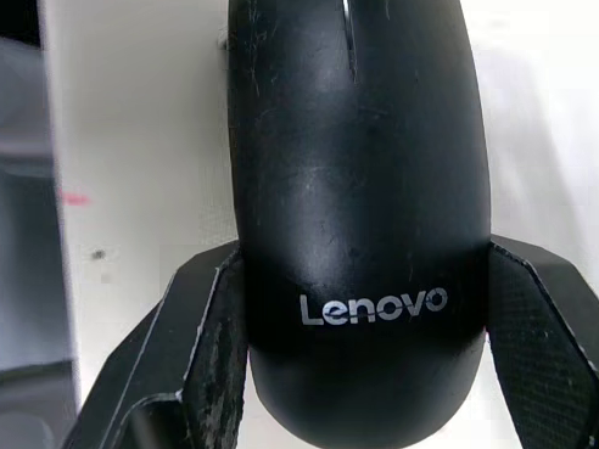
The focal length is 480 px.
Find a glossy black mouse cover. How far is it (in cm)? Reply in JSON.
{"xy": [359, 164], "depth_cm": 8.3}
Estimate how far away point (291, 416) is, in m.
0.089
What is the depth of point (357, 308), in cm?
8.0
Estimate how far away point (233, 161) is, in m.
0.097
